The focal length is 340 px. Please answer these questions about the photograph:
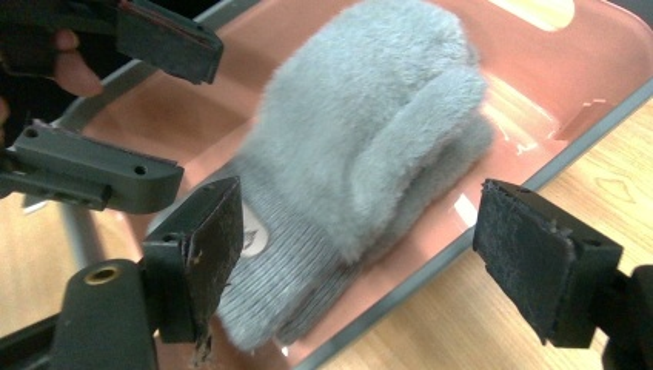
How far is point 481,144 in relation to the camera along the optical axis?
19.6 centimetres

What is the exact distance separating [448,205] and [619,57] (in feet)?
0.357

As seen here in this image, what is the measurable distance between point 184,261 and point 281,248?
0.089 meters

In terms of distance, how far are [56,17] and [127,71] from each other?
2.95 inches

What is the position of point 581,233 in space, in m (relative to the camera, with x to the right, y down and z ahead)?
(0.050, 0.010, 0.065)

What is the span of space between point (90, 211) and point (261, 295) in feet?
0.335

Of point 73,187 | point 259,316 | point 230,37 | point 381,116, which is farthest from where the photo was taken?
point 230,37

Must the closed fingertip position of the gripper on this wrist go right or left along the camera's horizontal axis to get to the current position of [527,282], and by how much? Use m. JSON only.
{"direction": "right", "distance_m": 0.037}

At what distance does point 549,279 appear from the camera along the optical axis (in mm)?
69

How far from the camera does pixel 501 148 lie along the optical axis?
8.55 inches

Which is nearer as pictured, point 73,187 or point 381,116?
point 73,187

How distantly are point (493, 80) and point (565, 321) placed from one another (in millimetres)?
212

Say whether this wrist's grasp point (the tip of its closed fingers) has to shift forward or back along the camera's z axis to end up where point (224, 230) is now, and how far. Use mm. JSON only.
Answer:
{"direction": "back", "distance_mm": 33}

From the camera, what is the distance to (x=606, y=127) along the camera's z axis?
0.404 ft

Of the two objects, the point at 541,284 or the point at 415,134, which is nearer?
the point at 541,284

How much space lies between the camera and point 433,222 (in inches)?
8.08

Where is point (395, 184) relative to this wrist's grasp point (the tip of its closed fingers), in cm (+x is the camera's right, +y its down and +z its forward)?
(2.4, -0.7, 4.5)

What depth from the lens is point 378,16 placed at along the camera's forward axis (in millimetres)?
192

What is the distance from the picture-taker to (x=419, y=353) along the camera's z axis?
18.0 cm

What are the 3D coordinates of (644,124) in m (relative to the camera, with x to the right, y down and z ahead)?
(0.197, -0.037, 0.206)

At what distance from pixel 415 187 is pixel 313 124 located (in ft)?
0.214

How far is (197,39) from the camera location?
0.143 m

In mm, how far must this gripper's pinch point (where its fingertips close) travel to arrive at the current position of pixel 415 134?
62

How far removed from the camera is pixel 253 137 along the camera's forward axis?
0.600 feet

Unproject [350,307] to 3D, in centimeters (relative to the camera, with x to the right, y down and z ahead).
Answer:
(1.4, 7.1, 19.4)

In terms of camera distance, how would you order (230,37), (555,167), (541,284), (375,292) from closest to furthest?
(541,284), (555,167), (375,292), (230,37)
